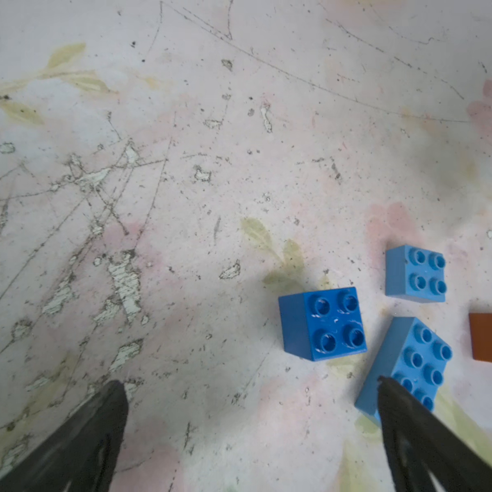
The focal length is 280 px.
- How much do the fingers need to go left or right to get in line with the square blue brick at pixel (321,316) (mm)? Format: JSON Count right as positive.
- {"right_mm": 34}
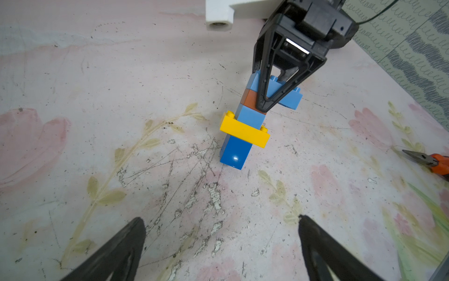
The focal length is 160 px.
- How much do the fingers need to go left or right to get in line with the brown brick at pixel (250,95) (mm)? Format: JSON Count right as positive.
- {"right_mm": 36}
